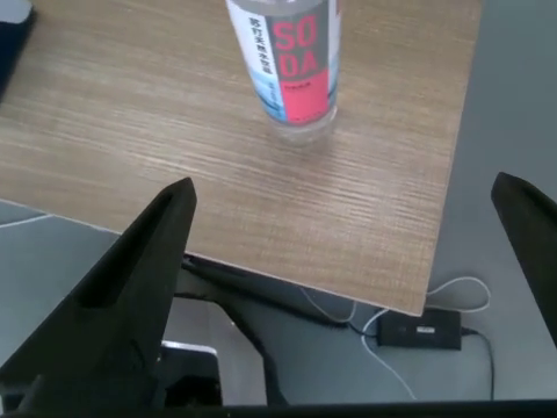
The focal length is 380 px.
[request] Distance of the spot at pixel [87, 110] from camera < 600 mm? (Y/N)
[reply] Y
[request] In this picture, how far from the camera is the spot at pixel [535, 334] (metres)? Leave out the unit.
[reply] 0.905
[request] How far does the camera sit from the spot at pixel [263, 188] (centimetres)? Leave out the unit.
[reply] 32.3
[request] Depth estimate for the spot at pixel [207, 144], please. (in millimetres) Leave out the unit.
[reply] 334
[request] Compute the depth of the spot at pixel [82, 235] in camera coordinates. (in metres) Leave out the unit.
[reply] 1.032
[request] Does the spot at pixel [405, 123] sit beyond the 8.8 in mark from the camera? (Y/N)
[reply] Y
